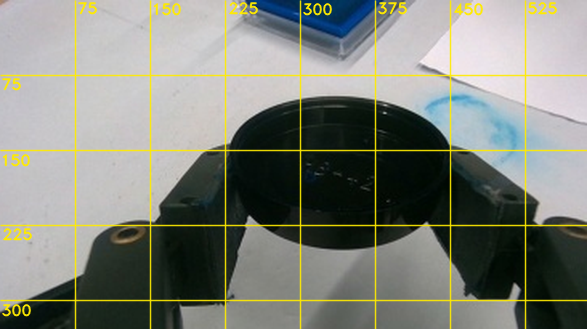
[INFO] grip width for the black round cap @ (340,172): 48 mm
